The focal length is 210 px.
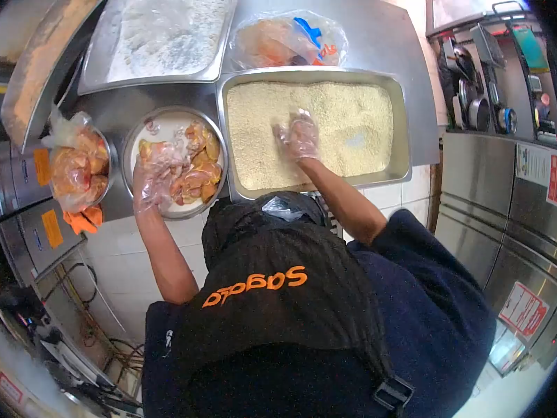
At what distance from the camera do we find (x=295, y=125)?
1.671ft

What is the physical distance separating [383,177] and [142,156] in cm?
66.6

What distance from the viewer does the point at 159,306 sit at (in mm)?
304

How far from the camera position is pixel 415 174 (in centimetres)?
155.5

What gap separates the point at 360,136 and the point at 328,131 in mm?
111

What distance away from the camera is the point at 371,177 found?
0.619 m

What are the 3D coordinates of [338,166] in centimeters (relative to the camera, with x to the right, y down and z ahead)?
(17.7, -12.4, 59.9)

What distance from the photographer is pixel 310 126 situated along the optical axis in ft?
1.690

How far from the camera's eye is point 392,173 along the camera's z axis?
0.619m

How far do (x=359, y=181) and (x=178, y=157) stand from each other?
0.502 metres

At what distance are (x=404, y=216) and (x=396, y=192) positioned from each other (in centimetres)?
156.5

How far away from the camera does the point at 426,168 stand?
1.563 meters

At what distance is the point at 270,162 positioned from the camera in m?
0.550

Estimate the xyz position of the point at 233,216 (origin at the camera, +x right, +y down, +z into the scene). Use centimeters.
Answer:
(-9.1, 1.6, 43.0)

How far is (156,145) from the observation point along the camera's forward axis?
0.376 metres

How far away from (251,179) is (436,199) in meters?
1.779

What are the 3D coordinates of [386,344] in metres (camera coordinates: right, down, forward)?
(0.161, 0.196, 0.235)
